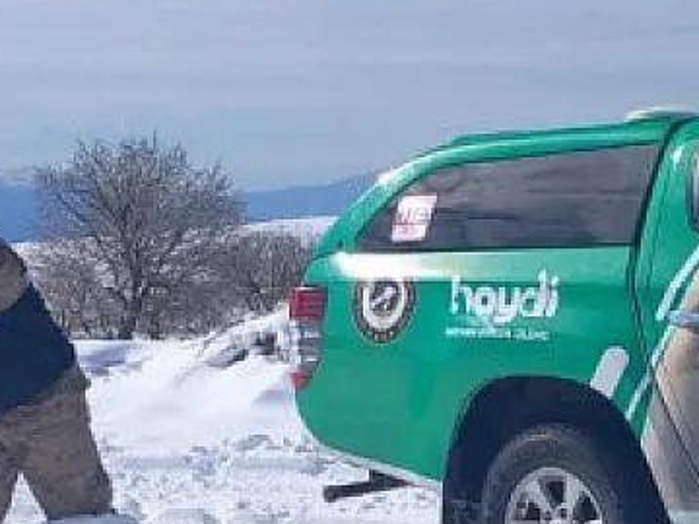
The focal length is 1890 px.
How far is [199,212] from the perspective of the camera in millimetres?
57299

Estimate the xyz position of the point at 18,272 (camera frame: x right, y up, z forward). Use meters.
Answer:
(-1.01, -0.04, 5.89)

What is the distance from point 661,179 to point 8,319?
2.38 m

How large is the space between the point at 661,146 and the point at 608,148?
0.23m

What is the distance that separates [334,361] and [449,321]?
63cm

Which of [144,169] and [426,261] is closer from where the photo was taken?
[426,261]

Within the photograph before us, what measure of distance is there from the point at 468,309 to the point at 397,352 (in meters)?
0.40

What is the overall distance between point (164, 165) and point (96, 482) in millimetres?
51791

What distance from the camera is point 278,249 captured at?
61.0 m

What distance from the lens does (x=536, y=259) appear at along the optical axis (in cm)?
706

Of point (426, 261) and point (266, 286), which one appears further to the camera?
point (266, 286)

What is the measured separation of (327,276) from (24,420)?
81.0 inches

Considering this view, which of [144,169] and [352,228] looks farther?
[144,169]

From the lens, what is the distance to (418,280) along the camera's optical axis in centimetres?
742

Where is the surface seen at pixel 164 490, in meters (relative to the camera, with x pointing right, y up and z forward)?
(-1.03, -1.27, 10.62)

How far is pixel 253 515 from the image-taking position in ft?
31.4

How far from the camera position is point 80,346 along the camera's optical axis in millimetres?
17608

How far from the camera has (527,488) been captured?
6936 mm

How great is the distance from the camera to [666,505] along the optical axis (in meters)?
6.60

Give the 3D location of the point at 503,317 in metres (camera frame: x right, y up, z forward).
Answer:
(0.58, -0.21, 7.05)

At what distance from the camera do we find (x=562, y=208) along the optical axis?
7.10 m
